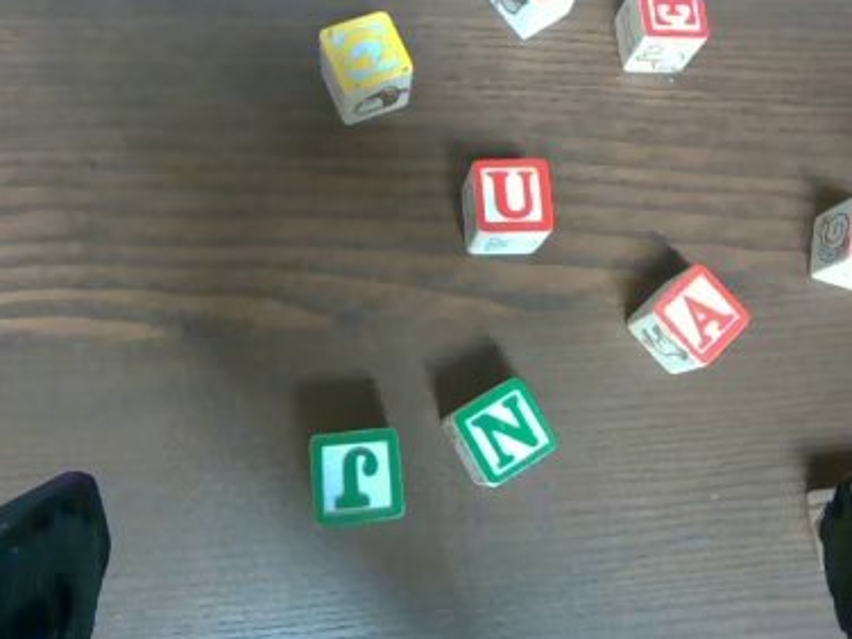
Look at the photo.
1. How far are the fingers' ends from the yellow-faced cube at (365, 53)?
23.4 centimeters
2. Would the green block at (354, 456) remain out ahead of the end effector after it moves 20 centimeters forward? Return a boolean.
false
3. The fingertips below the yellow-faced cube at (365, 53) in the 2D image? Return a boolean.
true
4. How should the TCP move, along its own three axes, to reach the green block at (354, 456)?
3.5 centimeters left, then 10.0 centimeters down, then 12.6 centimeters forward
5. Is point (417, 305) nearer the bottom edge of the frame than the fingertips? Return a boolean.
false
